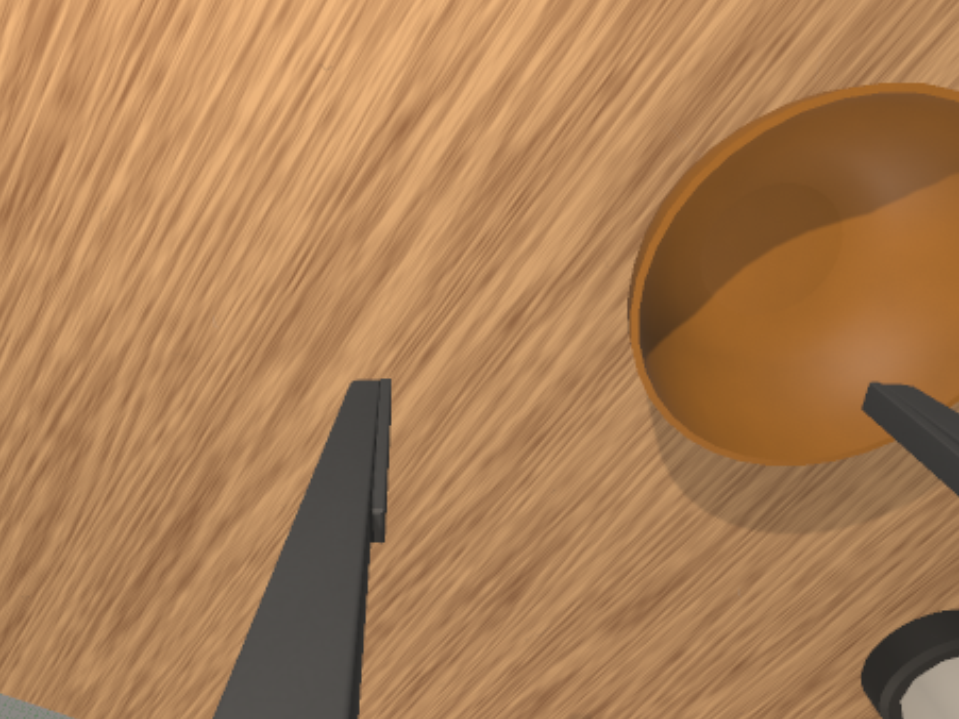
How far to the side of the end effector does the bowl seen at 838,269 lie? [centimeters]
Right by 14.4 cm

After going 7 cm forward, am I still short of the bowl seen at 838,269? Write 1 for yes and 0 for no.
1

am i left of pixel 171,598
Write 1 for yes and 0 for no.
0

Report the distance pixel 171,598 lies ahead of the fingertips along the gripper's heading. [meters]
0.161 m

